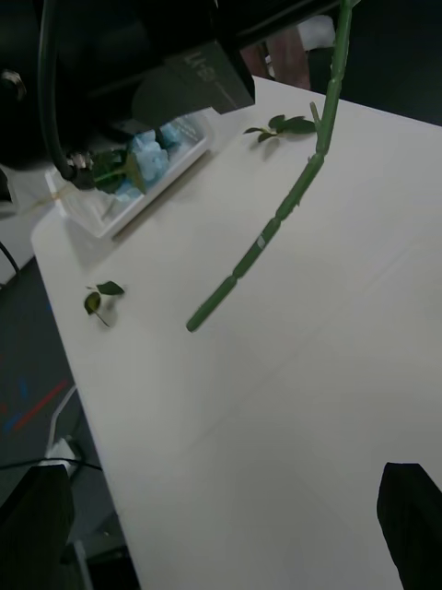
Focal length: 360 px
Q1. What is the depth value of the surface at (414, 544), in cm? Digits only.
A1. 8.2

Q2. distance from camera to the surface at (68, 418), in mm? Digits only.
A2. 1713

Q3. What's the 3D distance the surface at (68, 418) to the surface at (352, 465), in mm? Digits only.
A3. 1623

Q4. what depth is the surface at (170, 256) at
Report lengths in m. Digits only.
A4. 0.703

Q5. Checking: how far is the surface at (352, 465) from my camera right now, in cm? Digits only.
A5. 38.8

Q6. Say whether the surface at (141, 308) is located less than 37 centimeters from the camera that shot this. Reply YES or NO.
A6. NO

